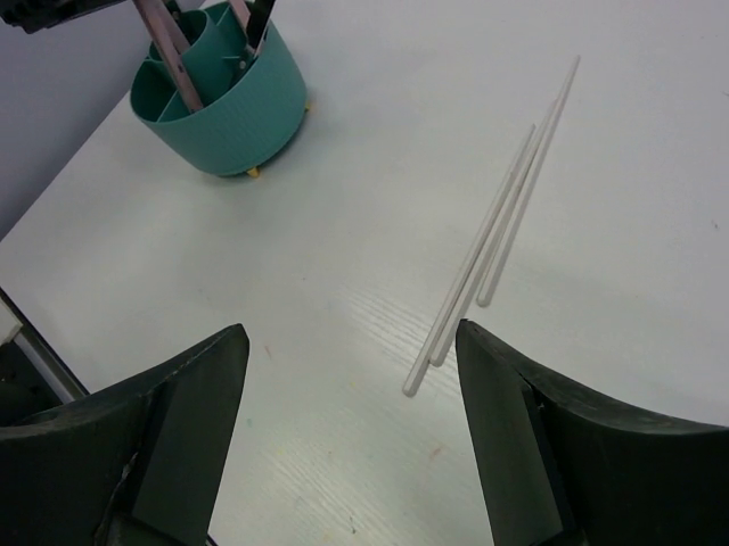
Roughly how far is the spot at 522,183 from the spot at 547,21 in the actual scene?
The straight-line distance between the spot at 522,183 and the spot at 547,21 is 178 mm.
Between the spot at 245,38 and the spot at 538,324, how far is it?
The 3D distance between the spot at 538,324 and the spot at 245,38 comes to 345 mm.
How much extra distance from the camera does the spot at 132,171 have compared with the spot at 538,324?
The depth offset of the spot at 132,171 relative to the spot at 538,324 is 229 mm.
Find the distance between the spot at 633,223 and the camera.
The z-distance from the camera to the spot at 633,223 is 298 mm.
